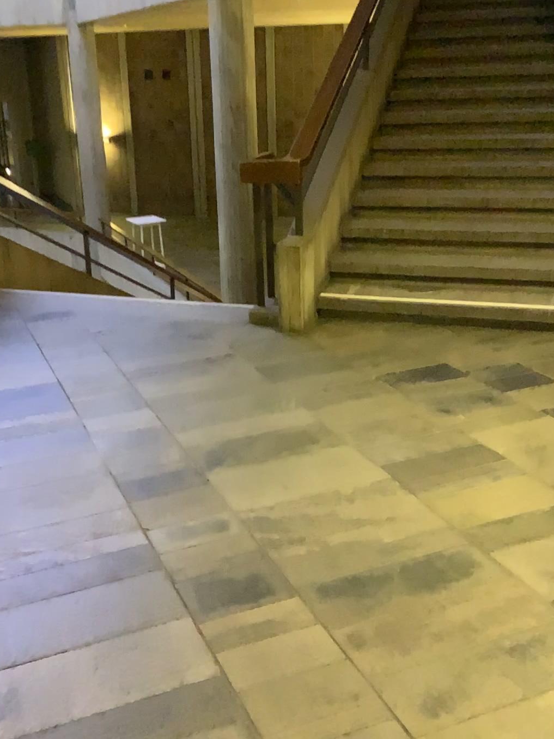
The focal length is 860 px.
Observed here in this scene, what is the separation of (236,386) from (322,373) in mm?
422

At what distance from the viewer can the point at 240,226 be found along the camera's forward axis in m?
4.80

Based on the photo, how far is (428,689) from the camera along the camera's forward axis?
2.10 metres

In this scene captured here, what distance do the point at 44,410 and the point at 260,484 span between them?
1.16 metres

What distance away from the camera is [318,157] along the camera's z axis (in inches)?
191

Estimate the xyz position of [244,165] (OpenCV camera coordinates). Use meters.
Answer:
(-0.17, -1.08, 4.52)

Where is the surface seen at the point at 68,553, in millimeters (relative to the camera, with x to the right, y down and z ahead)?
(-636, 562, 2661)

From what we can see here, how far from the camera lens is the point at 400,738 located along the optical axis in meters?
1.96

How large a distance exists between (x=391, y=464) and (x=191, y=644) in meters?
1.19

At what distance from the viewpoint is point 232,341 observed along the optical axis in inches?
179

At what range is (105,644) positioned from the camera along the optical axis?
7.42 ft

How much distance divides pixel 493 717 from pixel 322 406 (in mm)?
1829

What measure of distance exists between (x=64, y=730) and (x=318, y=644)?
2.14ft

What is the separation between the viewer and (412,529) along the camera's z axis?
9.08ft

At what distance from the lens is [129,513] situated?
290 centimetres

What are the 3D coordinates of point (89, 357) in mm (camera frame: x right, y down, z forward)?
(-945, -59, 4329)

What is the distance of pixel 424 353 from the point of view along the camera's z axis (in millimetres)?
4297
